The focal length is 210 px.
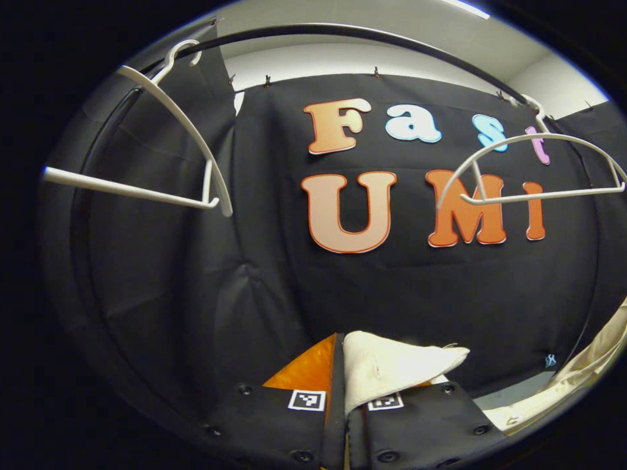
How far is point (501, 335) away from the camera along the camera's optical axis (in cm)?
51.5

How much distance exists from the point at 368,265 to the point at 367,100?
80.2 centimetres

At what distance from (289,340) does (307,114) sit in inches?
43.44

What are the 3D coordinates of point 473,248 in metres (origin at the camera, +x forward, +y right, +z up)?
(0.596, 0.575, -0.055)

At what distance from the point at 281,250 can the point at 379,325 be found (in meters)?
0.52

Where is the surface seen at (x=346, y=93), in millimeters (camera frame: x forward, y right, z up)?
(746, 117, 746)

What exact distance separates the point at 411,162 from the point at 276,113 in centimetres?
68.6

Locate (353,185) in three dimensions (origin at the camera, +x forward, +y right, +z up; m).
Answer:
(0.753, 0.144, 0.211)

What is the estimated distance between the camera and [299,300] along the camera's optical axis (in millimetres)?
833

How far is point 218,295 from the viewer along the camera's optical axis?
612mm

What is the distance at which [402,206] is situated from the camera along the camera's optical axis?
69.2cm

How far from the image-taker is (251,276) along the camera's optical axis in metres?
0.75

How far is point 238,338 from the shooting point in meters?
0.60

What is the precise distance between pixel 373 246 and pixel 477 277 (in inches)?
16.86

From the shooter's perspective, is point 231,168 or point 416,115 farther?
point 231,168

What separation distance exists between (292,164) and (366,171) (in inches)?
12.22

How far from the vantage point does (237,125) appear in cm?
85.5

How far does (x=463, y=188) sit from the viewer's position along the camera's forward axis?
1.978 feet

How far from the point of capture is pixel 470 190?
60.3 cm

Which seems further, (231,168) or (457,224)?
(231,168)

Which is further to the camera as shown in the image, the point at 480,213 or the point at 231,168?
the point at 231,168
